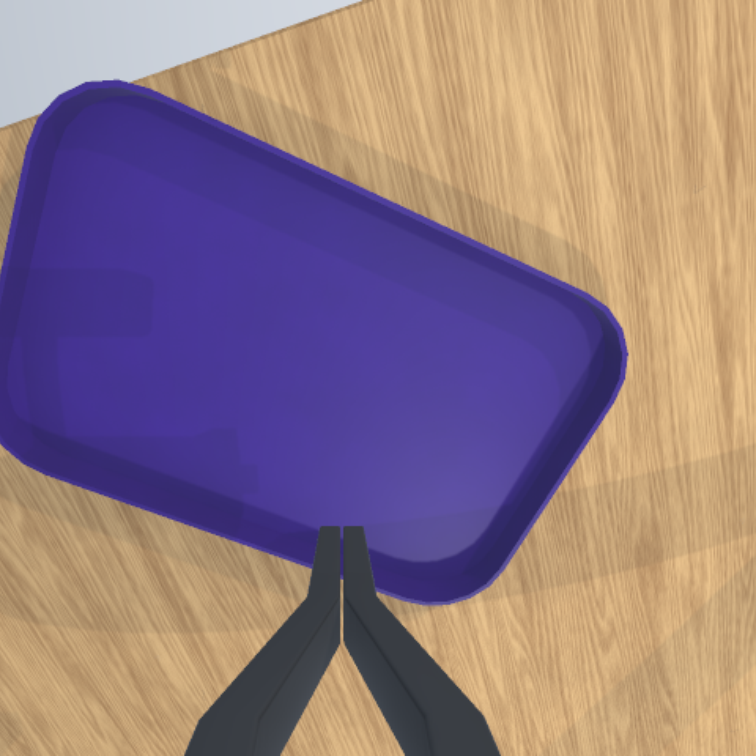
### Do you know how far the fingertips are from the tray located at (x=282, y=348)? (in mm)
140mm

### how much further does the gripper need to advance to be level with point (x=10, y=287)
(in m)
0.124m

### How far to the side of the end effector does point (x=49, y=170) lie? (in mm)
Left 134mm

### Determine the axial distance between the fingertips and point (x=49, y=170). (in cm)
13.5cm

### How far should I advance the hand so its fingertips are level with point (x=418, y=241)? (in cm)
13.4cm

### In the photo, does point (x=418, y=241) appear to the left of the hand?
No

